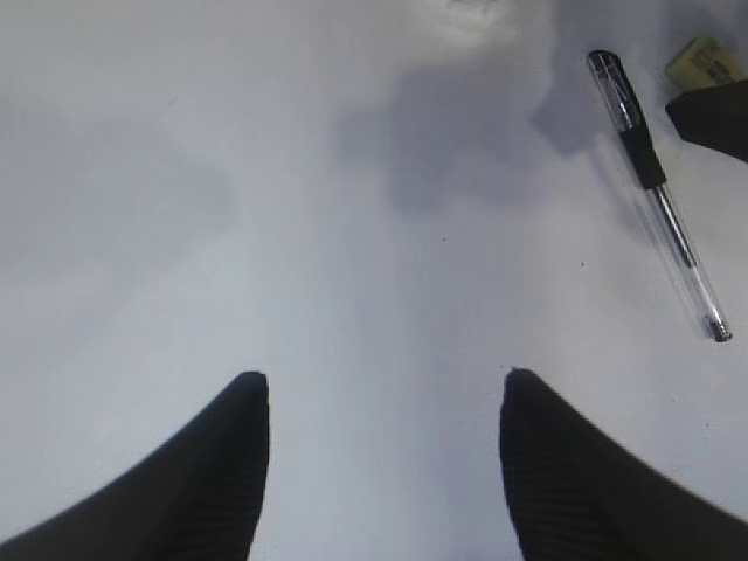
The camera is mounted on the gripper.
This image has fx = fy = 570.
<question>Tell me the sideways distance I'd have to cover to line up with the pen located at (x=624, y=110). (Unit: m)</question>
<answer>About 0.111 m right.</answer>
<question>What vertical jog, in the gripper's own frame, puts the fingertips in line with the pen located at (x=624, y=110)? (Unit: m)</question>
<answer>Move 0.042 m up.</answer>
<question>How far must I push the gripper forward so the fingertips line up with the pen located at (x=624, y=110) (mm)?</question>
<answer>171 mm forward.</answer>
